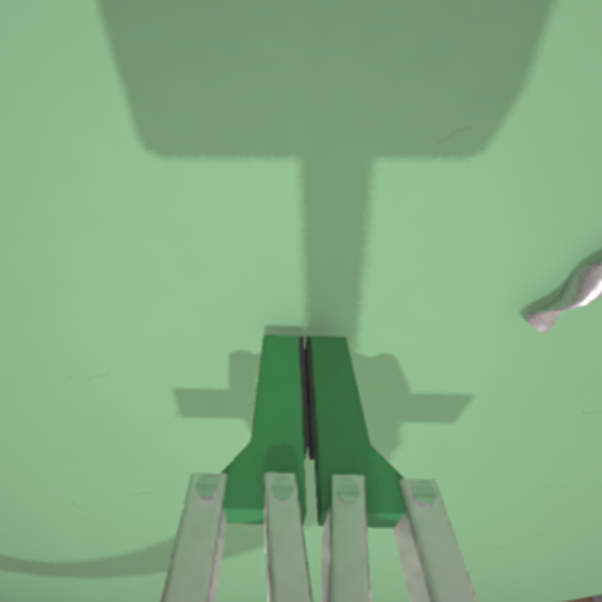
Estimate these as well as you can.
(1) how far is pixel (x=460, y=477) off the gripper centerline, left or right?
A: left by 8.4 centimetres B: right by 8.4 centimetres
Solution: B
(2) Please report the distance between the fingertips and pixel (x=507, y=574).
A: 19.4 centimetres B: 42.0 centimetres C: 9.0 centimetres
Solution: B
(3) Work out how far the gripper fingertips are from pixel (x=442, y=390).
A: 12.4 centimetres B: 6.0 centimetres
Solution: B
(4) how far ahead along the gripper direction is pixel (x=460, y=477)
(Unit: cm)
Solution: 0.8 centimetres.
